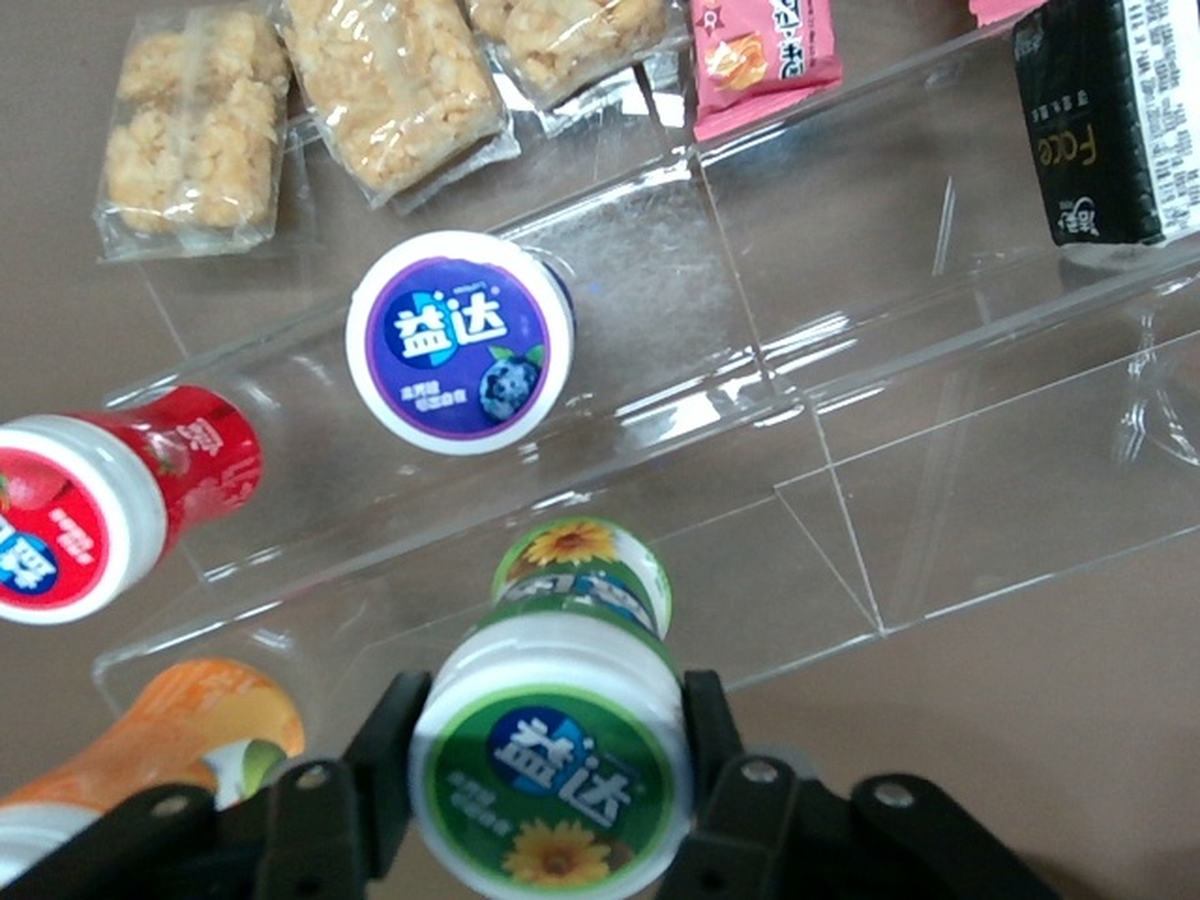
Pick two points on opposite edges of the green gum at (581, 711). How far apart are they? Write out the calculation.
True size ≈ 4.7 cm
Endpoints: (413, 732), (681, 699)
Size in pixels = sqrt((681 - 413)^2 + (732 - 699)^2) = 270 px
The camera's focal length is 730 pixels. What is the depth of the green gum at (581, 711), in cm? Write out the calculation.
Distance from the camera = focal length * true size / size in pixels = 730 * 4.7 / 270 = 12.7 cm
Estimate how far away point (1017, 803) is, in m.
0.39
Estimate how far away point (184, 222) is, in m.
0.28
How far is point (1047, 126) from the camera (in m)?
0.22
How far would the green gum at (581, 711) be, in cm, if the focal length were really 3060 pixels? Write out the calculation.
Distance from the camera = focal length * true size / size in pixels = 3060 * 4.7 / 270 = 53.3 cm
